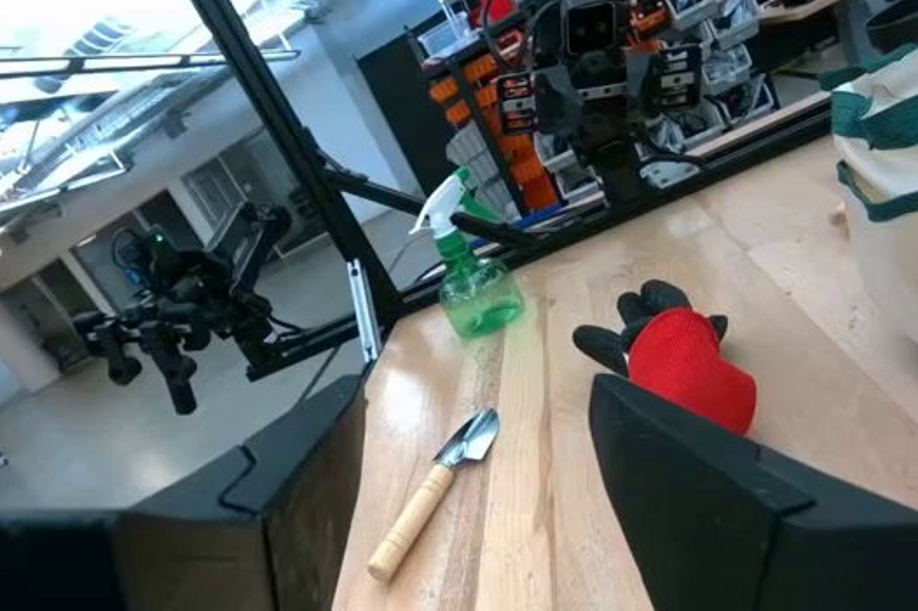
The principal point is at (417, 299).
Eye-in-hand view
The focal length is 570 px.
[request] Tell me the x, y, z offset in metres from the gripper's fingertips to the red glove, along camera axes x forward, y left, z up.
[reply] [0.221, -0.137, -0.005]
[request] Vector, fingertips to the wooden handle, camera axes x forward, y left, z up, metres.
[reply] [0.257, 0.029, -0.145]
